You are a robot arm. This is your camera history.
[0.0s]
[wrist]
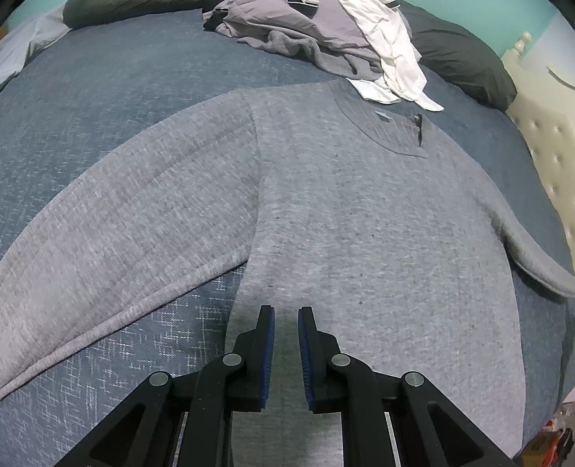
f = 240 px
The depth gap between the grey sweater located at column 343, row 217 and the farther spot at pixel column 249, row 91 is 4 cm.
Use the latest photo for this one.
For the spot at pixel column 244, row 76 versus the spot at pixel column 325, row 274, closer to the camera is the spot at pixel column 325, row 274.
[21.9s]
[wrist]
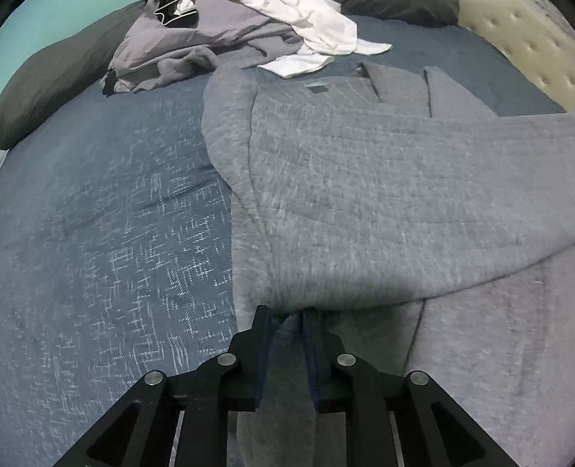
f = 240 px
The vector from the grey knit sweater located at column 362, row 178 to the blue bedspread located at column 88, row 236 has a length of 25 cm.
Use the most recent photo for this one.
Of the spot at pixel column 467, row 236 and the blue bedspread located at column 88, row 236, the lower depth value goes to the spot at pixel column 467, row 236.
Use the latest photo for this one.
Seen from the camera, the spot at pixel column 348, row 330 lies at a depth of 12 cm.
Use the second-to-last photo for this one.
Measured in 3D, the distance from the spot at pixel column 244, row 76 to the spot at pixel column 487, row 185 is 45 cm.
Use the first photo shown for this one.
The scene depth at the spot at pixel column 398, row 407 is 6 cm.
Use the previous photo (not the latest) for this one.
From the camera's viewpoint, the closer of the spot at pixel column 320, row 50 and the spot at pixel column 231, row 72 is the spot at pixel column 231, row 72.
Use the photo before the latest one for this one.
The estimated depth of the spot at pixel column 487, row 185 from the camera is 32 cm.
